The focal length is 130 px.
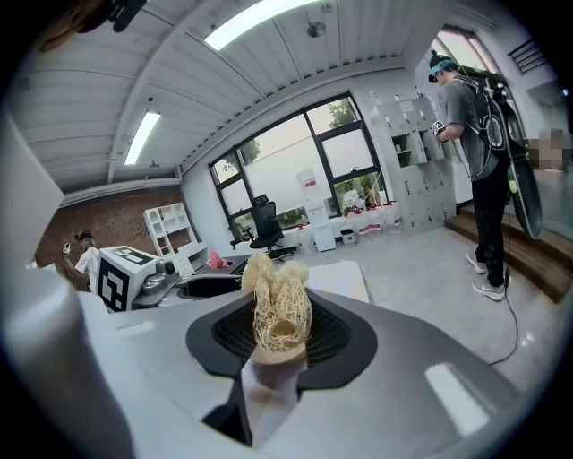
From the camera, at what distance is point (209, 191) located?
10.147 ft

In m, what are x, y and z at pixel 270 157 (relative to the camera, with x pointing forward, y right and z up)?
(2.649, -0.299, 1.387)

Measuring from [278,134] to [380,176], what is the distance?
2107 millimetres

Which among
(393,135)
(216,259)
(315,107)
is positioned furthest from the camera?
(315,107)

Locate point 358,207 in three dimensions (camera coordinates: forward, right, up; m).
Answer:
(2.159, 1.269, 0.280)

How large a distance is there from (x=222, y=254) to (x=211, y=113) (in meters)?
3.21

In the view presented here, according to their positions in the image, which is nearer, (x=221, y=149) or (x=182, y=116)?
(x=182, y=116)

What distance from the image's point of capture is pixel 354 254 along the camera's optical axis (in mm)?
1760

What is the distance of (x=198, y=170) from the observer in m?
3.01

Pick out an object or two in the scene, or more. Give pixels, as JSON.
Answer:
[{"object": "scrubber", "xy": [275, 318]}]

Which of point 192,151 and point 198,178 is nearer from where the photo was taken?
point 192,151

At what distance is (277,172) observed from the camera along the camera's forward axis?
2.69 metres

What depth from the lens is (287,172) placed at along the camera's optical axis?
261.9 cm

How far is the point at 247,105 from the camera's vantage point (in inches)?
77.74

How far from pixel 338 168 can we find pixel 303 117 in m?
1.22

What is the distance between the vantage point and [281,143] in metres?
2.50

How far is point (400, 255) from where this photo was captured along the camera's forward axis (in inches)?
51.71

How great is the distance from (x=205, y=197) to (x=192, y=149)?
1.24 metres
